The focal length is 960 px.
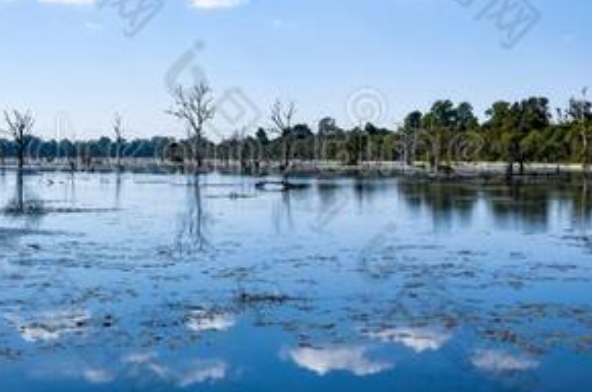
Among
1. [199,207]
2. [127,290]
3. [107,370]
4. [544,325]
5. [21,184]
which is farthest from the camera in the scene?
[21,184]

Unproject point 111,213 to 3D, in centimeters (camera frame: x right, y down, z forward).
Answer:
(-769, 72, 3966)

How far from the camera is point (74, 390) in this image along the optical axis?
35.4 ft

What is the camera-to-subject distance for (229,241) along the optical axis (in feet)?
90.7

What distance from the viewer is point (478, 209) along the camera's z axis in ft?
139

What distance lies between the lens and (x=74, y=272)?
2037 cm

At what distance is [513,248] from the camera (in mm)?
26233

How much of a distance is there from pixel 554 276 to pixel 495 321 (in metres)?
5.75

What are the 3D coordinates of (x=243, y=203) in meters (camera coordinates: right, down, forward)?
(-2.62, 0.35, 48.06)

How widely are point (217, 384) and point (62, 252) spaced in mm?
13974

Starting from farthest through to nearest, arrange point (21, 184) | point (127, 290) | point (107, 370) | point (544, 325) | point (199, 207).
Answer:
point (21, 184), point (199, 207), point (127, 290), point (544, 325), point (107, 370)

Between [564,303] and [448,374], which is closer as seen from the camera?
[448,374]

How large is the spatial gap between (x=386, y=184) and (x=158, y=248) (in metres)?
48.3

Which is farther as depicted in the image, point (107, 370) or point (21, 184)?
point (21, 184)

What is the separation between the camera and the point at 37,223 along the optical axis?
33404mm

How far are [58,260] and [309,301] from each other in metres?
7.97

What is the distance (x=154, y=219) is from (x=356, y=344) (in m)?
23.5

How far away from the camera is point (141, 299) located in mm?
16936

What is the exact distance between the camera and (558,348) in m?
13.4

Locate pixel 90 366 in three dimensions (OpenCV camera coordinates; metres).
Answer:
(-2.54, 2.10, 11.89)

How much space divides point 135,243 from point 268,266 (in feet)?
20.0

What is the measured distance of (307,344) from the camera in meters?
13.4

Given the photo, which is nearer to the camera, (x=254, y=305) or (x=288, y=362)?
(x=288, y=362)
